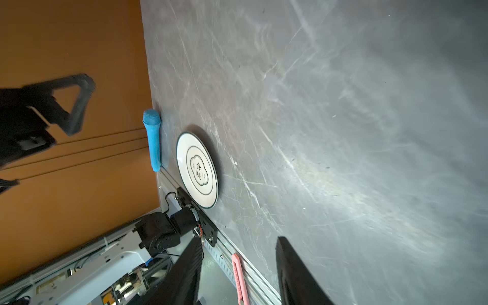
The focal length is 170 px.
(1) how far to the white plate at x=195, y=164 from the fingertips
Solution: 34.3 centimetres
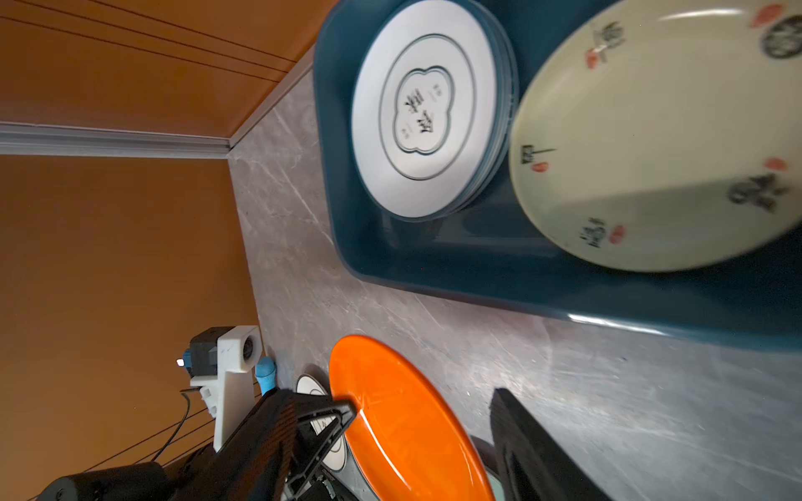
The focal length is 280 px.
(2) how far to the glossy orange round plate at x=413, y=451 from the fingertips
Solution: 13.4 centimetres
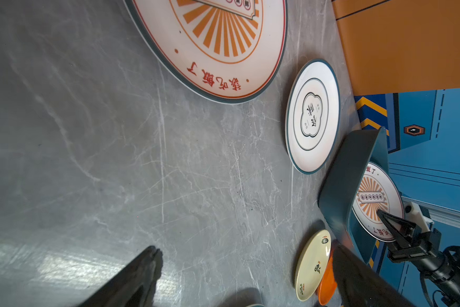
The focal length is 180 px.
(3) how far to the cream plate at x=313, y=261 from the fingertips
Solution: 42.2 centimetres
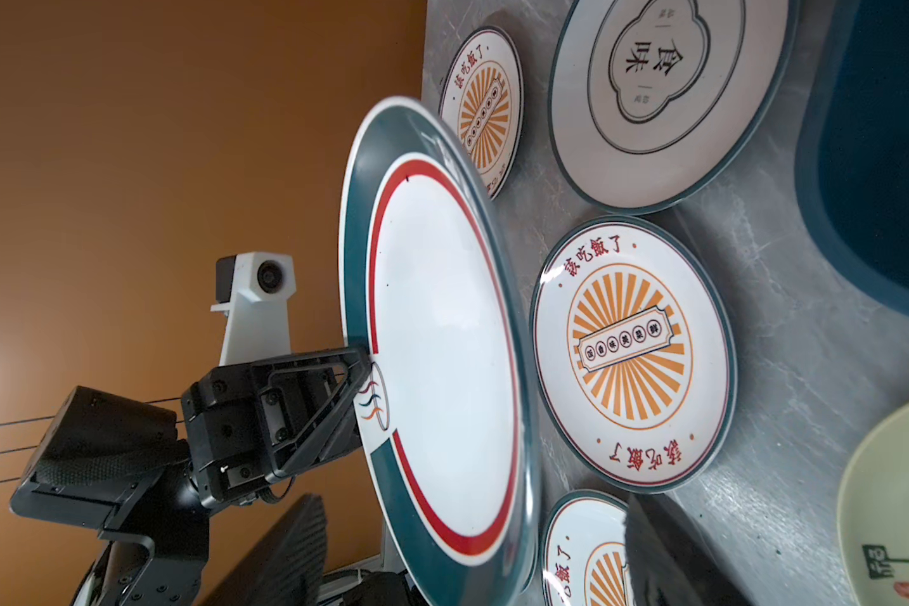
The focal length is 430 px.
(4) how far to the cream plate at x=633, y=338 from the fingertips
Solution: 24.7 centimetres
